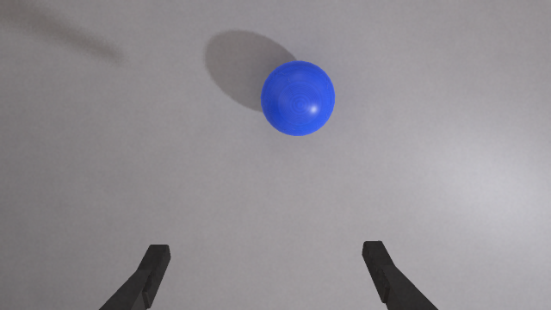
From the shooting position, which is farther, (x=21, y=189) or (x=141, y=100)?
(x=21, y=189)

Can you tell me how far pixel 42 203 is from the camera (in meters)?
0.341

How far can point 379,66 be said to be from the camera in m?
0.291

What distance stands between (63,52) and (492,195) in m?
0.474

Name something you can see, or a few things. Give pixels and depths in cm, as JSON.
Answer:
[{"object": "ball", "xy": [298, 98], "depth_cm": 23.5}]

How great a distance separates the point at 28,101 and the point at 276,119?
261mm

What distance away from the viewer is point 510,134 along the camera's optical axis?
1.019 ft

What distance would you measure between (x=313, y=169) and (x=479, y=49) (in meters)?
0.197

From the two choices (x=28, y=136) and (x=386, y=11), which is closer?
(x=386, y=11)

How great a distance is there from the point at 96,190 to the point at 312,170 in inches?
9.58

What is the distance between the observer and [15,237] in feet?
1.168

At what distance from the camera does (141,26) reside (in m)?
0.281

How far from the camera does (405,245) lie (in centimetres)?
35.4

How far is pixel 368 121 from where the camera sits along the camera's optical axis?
30.8cm

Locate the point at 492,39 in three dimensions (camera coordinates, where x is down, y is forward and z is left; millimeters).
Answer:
(-110, 282, -206)

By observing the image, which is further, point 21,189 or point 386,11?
point 21,189

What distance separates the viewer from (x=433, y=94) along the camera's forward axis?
11.75 inches

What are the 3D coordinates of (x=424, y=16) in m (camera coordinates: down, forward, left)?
(-0.129, 0.276, -0.138)
